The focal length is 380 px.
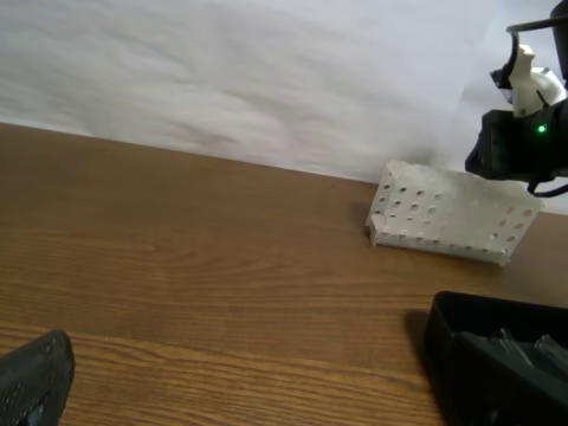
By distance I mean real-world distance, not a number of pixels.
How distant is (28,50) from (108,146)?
0.566ft

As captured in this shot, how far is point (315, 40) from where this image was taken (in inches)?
21.53

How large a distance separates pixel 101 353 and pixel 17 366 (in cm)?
23.3

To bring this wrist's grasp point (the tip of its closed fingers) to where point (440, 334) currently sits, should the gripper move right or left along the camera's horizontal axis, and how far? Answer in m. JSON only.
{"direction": "right", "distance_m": 0.137}

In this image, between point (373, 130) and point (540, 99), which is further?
point (373, 130)

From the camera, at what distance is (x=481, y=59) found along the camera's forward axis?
57.5cm

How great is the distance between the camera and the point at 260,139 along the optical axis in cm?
61.8

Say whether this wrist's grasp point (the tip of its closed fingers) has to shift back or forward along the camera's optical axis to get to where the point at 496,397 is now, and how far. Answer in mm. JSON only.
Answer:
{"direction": "back", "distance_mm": 18}

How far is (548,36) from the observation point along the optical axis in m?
0.56

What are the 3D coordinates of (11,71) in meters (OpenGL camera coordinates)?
(-0.411, 0.213, -0.545)

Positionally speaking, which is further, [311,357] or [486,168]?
[486,168]

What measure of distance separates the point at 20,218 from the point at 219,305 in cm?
24.3

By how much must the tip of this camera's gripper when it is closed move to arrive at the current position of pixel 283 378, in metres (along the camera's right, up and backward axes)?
(0.006, -0.092, -0.200)

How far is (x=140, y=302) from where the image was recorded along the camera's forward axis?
331 millimetres

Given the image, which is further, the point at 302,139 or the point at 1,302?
the point at 302,139

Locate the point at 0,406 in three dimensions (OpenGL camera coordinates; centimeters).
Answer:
(-5.5, -3.8, -7.0)

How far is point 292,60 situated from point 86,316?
1.427 feet

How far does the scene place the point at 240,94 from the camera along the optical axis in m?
0.58

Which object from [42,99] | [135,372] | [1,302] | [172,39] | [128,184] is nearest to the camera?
[135,372]

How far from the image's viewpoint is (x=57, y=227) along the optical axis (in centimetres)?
39.3

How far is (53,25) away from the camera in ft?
1.69

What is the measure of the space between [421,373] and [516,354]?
0.326ft

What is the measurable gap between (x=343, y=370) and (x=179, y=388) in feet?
0.43

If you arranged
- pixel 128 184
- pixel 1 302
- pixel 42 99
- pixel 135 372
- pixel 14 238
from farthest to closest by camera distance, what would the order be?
1. pixel 42 99
2. pixel 128 184
3. pixel 14 238
4. pixel 1 302
5. pixel 135 372

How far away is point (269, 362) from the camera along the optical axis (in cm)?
30.6

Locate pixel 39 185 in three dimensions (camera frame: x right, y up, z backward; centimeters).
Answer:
(-30.3, 3.5, -45.3)

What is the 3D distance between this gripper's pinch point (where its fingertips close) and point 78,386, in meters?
0.22
